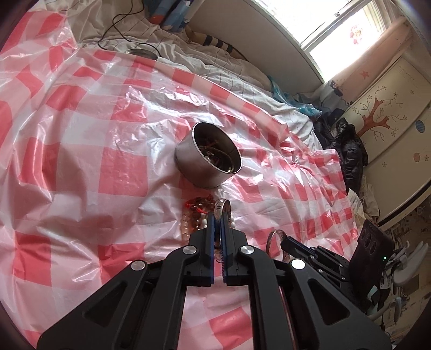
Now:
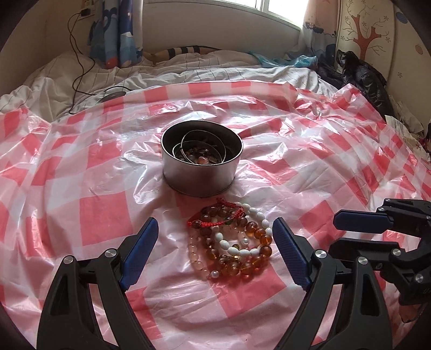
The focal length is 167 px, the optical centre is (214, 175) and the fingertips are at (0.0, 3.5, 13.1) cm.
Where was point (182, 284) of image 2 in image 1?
[172, 247]
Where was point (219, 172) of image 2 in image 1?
[219, 176]
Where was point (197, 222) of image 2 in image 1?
[195, 207]
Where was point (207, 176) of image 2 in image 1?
[211, 174]
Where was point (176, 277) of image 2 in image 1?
[170, 241]
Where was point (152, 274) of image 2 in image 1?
[151, 234]
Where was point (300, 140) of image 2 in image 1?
[273, 177]
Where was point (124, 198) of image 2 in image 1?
[145, 164]
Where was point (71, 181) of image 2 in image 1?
[94, 123]
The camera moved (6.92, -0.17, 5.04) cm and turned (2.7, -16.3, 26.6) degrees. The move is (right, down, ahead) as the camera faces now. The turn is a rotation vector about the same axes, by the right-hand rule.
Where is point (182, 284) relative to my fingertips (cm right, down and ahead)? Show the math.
In image 1: (172, 247)
Lens distortion: too large to triangulate
Depth by eye ≈ 11.5 cm
Right of the camera ≈ -2.6 cm
Down from the camera ≈ 9.0 cm
From the fingertips = (right, down, depth) - fingertips = (-2.6, 9.0, 11.5) - (0.0, 3.5, 13.1) = (-2.6, 5.5, -1.6) cm
Between the fingers? no
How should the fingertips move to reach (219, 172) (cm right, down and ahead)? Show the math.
In image 1: (219, 176)
Lens distortion: small
With the camera's turn undone = (219, 176) rotated by (-2.7, 16.3, -26.6) degrees = (268, 170)
Disparity in x = 268 - 219 = 49 px
Pixels from centre = 268 - 214 = 54 px
Depth = (focal length · move right - pixels from centre · move ahead) / disparity = (167 · 6.92 - 54 · 5.04) / 49 = (1155.64 - 272.16) / 49 = 883.48 / 49 = 18.0 cm
Right of the camera = (x - centre x) · depth / focal length = (219 - 214) · 18.0 / 167 = 0.5 cm
Down from the camera = (y - centre y) · depth / focal length = (172 - 175) · 18.0 / 167 = -0.3 cm
From the fingertips = (right, down, depth) - fingertips = (0.5, -0.3, 18.0) - (0.0, 3.5, 13.1) = (0.5, -3.8, 4.9) cm
Between the fingers? no
